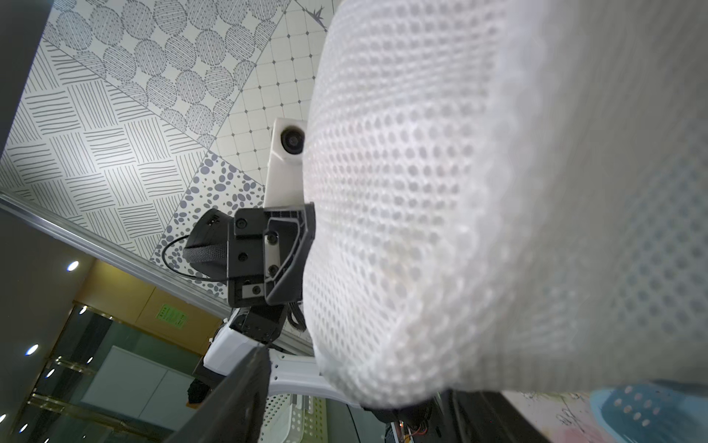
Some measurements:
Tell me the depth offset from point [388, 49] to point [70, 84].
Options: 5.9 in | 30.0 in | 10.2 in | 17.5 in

17.5 in

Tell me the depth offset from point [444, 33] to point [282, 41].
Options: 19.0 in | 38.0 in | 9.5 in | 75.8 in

19.0 in

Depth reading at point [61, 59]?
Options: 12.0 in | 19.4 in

19.4 in

